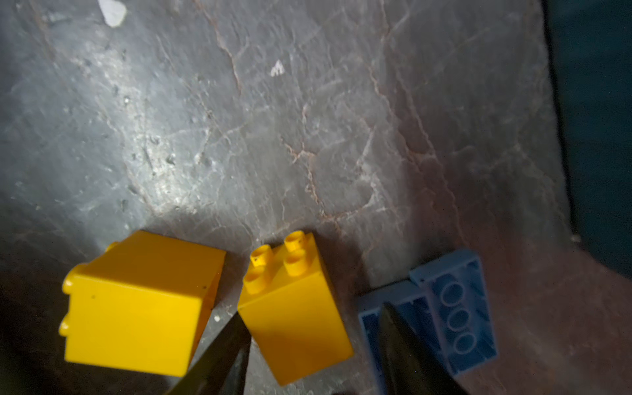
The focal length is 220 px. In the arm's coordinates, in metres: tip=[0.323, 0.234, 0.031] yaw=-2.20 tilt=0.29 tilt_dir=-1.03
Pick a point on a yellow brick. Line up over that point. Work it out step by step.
Yellow brick: pixel (288, 311)
Where the gripper would land: (309, 317)
Offset right in the image: about -0.009 m
Offset up in the image: about 0.014 m
Image right, in the arm's axes = (cos(yaw), sin(yaw)) = (cos(-2.20), sin(-2.20)) = (-0.589, -0.808)
Image up, in the arm's axes = (-sin(yaw), cos(yaw)) = (0.808, -0.589)
Move = offset right * image right + offset up * image up = -0.009 * (-0.589, -0.808) + 0.014 * (0.808, -0.589) = (0.017, -0.001) m
Goal = tip + move = (0.323, 0.234) + (0.017, -0.001) = (0.340, 0.233) m
Distance to move = sqrt(0.017^2 + (-0.001)^2) = 0.017 m
Lined up before the move (within 0.02 m)? 0.017 < 0.02, so yes
